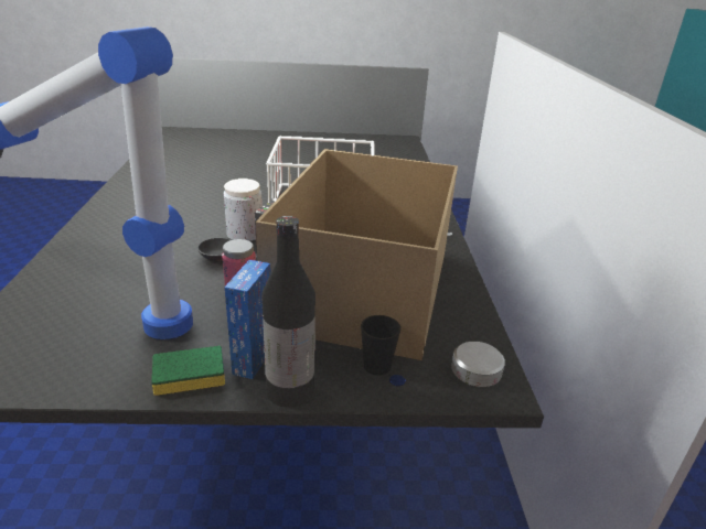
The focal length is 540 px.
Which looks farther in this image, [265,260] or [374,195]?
[374,195]

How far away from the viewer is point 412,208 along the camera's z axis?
124.2 cm

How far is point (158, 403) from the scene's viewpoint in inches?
32.65

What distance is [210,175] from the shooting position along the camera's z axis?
164.5 cm

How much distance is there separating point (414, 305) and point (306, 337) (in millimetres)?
207

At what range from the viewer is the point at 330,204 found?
1287mm

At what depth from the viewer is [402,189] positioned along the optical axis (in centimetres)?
122.4

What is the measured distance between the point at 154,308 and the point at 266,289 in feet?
0.98

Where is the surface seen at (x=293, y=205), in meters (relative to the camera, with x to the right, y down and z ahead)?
(-0.115, -0.115, 1.058)

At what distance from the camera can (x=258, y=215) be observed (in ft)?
3.76

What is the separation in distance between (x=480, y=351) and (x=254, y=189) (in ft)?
2.07

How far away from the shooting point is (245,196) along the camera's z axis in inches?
48.37

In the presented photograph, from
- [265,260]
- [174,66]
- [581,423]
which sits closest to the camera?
[265,260]

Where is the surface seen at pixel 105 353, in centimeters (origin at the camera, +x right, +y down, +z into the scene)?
(-42.3, 15.2, 92.4)

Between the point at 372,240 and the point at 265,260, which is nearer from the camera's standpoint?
the point at 372,240

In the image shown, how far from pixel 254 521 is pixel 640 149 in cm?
134.5

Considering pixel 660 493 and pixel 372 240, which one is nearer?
pixel 372 240

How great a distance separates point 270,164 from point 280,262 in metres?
0.66

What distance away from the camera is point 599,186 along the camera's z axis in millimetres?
1192

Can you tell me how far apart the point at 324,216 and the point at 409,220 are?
0.676 feet

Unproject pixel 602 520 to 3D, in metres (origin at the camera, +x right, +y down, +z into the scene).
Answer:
(0.527, 0.541, 1.142)

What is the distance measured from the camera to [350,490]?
162.1cm

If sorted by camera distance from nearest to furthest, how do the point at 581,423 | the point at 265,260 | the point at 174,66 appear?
the point at 265,260 < the point at 581,423 < the point at 174,66
